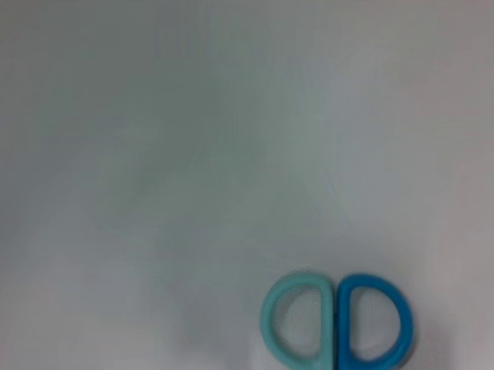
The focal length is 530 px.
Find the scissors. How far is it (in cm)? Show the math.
Position in the image: (345, 354)
Endpoints: (260, 320), (412, 320)
Apparent size = 412 - 260 = 152 px
Physical size: about 5.4 cm
Distance from the camera = focal length * physical size / apparent size = 530 * 5.4 / 152 = 18.8 cm
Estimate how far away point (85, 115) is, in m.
0.22
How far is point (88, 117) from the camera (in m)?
0.22
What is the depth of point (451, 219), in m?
0.20
